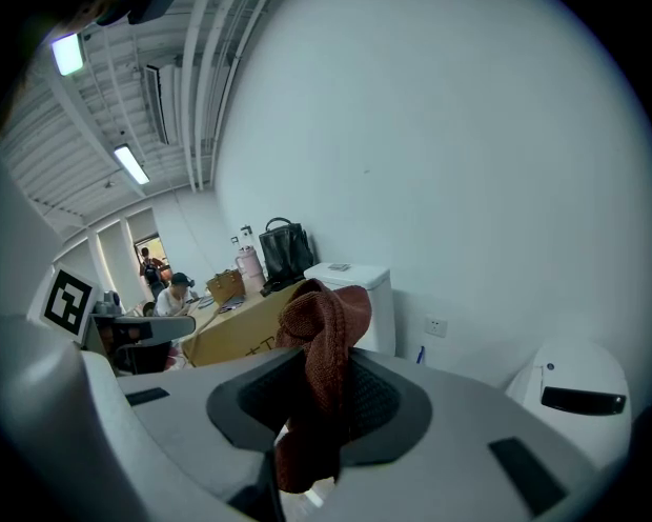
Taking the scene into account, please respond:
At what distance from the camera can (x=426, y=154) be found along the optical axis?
0.37 m

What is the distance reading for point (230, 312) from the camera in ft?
2.11

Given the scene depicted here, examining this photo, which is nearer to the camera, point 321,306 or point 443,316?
point 321,306

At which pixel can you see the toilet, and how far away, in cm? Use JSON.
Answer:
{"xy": [380, 314], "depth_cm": 47.0}

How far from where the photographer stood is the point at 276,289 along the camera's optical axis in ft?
2.44

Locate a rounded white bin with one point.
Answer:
(575,392)

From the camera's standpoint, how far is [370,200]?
1.860 ft

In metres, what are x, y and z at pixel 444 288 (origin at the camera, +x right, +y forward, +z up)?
(0.401, 0.463, -0.091)

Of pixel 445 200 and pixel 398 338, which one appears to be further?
pixel 398 338

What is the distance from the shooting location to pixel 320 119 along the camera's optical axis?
57.5 cm

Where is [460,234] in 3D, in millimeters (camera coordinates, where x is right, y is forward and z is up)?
(390, 382, 81)

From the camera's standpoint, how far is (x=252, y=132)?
1.02 metres

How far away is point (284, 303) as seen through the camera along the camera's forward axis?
751 mm

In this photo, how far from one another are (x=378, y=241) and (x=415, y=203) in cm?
20.4

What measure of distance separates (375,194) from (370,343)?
536 mm

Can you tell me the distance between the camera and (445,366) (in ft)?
1.69

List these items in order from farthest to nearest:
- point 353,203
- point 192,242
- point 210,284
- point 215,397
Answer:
point 192,242, point 210,284, point 353,203, point 215,397

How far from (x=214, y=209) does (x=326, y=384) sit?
409.1 centimetres

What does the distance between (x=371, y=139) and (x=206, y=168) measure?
3370 mm

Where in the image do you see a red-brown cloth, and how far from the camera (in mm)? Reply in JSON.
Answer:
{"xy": [326, 316], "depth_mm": 99}
